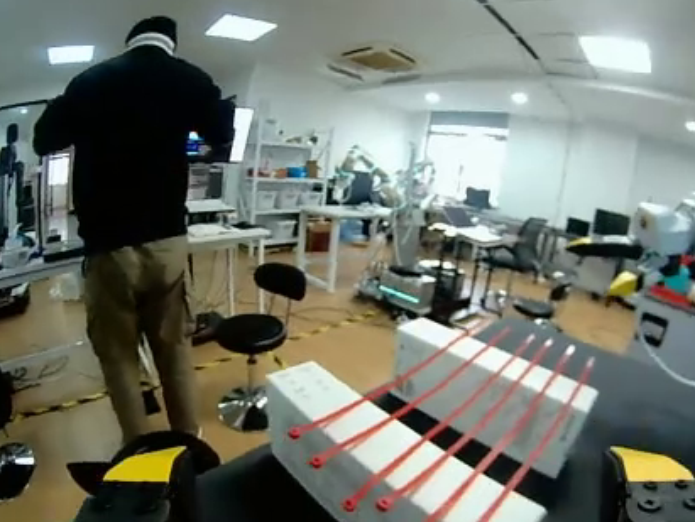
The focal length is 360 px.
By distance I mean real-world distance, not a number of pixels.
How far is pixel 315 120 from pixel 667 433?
17.462 ft

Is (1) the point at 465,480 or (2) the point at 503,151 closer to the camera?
(1) the point at 465,480

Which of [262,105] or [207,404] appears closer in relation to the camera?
[207,404]

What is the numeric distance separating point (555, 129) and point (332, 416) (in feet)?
18.724

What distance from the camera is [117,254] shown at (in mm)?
853

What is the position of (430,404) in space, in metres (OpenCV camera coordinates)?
(0.110, 0.195, 0.449)

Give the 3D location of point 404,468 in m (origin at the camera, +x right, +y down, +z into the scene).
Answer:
(0.039, 0.154, 0.231)

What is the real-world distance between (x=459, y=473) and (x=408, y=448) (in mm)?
47

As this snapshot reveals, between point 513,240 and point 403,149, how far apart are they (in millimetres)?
4077

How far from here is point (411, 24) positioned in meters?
2.780

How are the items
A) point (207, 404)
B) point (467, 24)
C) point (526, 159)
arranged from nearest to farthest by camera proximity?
point (207, 404) → point (467, 24) → point (526, 159)

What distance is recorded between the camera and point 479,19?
2.395 m

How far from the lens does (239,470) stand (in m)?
0.336

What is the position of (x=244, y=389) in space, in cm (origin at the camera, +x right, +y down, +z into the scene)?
(-53.3, 62.4, 166.5)

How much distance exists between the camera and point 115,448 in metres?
1.164

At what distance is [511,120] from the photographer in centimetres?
508.9

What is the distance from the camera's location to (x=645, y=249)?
1.342ft

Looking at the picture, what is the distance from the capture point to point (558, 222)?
4.690m

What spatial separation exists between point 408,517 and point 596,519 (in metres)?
0.255

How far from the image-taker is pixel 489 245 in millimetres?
2373

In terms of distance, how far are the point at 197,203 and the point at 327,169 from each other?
3.194 m

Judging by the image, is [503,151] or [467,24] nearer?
[467,24]

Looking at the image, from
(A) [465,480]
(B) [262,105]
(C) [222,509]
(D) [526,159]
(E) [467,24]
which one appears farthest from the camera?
(D) [526,159]
